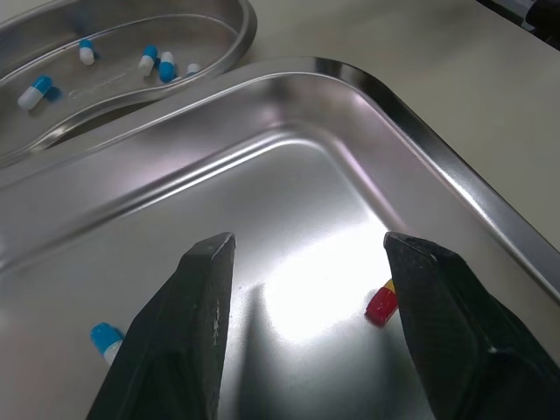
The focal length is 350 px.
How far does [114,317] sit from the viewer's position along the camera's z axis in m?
0.12

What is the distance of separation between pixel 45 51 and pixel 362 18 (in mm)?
188

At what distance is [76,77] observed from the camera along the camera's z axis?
0.20m

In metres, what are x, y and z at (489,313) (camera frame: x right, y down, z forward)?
(0.038, 0.019, 0.063)

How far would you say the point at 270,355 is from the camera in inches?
4.45

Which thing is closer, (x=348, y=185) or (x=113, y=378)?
(x=113, y=378)

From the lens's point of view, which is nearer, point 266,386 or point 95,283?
point 266,386

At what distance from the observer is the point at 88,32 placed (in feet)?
0.67

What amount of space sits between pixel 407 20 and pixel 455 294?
0.18m

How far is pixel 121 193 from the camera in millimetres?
145

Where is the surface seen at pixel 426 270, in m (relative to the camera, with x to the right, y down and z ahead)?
(0.033, 0.014, 0.079)

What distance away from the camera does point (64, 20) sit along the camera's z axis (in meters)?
0.20

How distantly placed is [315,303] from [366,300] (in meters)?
0.02

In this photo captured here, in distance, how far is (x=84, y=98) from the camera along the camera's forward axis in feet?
0.61

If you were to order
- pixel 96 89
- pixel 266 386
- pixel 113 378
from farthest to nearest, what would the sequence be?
1. pixel 96 89
2. pixel 266 386
3. pixel 113 378

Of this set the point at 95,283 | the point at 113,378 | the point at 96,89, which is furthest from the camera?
the point at 96,89

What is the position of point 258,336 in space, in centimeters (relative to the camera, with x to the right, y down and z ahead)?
(-0.9, 4.2, 11.6)

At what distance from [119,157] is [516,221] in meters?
0.15

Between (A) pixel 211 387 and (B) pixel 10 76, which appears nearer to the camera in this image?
(A) pixel 211 387

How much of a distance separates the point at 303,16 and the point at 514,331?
0.658ft

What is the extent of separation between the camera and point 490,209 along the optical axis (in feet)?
0.35

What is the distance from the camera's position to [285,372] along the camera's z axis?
0.11 m

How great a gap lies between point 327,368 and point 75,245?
0.11 metres
